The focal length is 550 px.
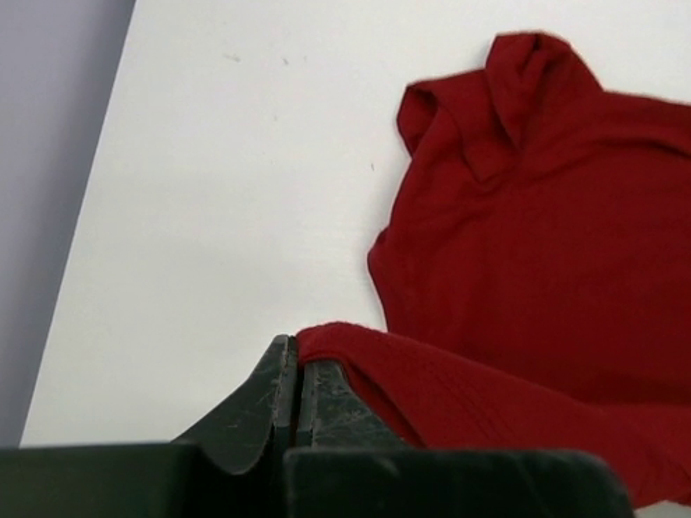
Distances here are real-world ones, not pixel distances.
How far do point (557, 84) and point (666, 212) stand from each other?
0.135 metres

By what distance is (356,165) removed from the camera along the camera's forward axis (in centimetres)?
48.2

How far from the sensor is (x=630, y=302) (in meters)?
0.404

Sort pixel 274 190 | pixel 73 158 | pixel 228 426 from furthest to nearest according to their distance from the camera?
1. pixel 73 158
2. pixel 274 190
3. pixel 228 426

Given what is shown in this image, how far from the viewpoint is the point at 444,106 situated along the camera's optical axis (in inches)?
17.72

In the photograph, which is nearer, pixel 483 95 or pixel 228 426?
pixel 228 426

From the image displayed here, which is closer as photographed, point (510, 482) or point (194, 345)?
point (510, 482)

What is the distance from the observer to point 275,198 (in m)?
0.485

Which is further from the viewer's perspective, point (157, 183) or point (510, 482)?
point (157, 183)

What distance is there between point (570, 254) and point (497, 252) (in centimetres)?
5.4

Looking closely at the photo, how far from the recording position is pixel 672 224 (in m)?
0.416

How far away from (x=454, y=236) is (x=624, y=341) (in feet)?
0.478

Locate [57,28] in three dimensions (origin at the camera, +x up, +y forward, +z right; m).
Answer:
(0.219, 0.521, -0.274)

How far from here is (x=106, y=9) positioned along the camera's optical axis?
1.917ft

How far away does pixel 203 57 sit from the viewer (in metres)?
0.550

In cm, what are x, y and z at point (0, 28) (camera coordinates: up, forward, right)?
(19.3, 45.8, -29.0)

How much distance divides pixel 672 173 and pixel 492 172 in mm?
135

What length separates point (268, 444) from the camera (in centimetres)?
7.6

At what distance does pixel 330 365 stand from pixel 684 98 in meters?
0.457

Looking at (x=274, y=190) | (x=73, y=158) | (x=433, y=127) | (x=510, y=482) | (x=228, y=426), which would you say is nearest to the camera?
(x=510, y=482)

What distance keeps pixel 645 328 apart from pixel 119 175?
472 millimetres

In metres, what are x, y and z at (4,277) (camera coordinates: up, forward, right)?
(-0.016, 0.477, -0.305)

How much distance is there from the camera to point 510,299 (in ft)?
1.375
